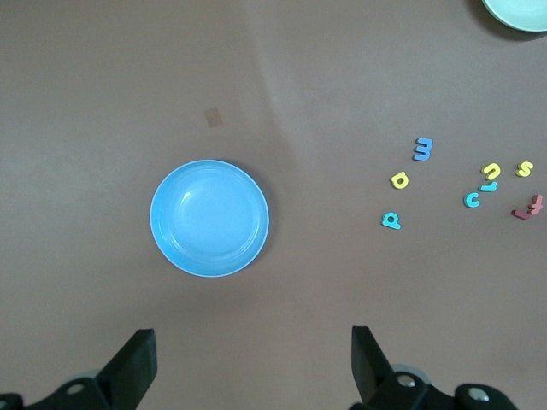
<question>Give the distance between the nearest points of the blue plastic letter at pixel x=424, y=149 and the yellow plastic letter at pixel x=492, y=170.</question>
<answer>9.4 cm.</answer>
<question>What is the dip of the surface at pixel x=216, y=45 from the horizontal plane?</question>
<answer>0°.</answer>
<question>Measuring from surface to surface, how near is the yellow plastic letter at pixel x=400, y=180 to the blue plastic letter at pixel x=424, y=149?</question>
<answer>2.7 cm.</answer>
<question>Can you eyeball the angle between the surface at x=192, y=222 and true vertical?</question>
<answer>88°.</answer>
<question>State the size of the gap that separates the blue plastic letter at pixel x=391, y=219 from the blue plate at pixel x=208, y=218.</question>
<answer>19.2 cm.</answer>
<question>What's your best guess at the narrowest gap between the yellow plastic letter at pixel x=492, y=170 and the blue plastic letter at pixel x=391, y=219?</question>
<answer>15.7 cm.</answer>
